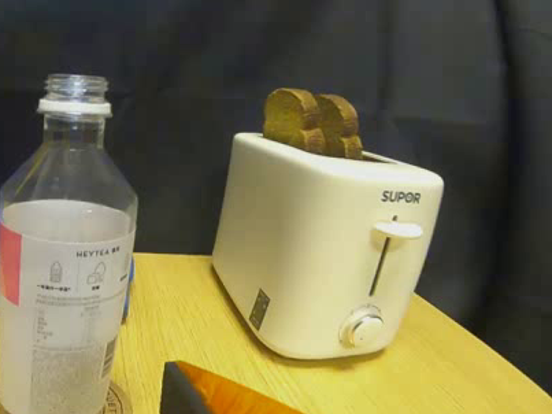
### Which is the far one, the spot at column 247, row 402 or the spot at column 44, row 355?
Looks like the spot at column 44, row 355.

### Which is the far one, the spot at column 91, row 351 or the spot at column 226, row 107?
Looks like the spot at column 226, row 107.

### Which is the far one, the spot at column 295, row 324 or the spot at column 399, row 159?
Looks like the spot at column 399, row 159.

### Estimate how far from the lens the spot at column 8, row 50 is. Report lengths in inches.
13.4 inches from the camera.

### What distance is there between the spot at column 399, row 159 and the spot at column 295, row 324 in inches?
Estimated: 15.5 inches.

